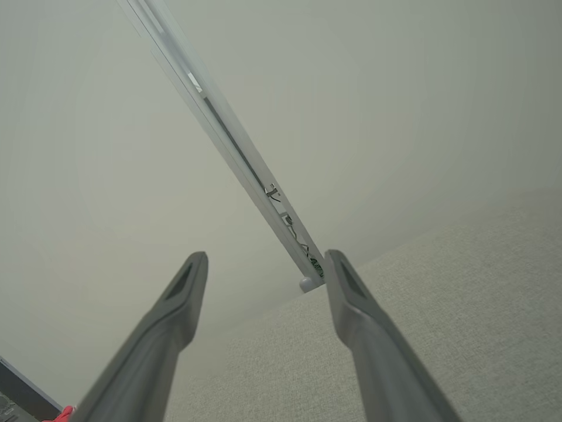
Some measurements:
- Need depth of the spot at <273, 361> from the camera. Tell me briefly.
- Looks like 356 millimetres.
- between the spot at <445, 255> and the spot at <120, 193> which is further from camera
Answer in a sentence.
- My answer is the spot at <120, 193>.
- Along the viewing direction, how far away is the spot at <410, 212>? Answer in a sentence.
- It's roughly 706 millimetres from the lens.
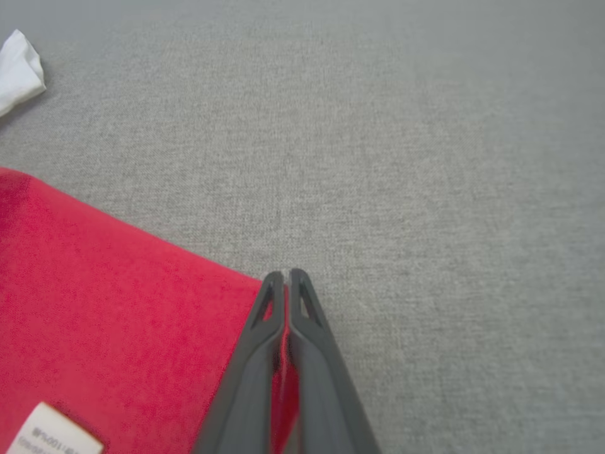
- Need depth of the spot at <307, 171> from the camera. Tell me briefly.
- Looks like 130 millimetres.
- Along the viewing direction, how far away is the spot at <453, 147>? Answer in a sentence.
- It's roughly 132 millimetres from the lens.
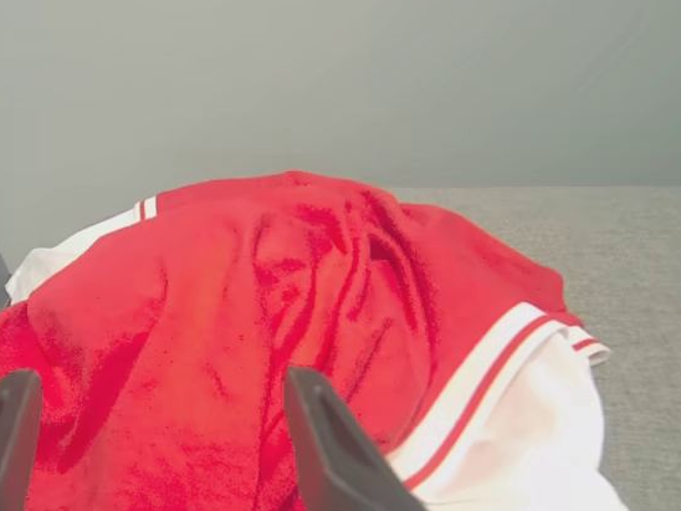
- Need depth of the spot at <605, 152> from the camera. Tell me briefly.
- Looks like 663 millimetres.
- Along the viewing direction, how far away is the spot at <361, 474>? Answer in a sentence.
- It's roughly 81 millimetres from the lens.
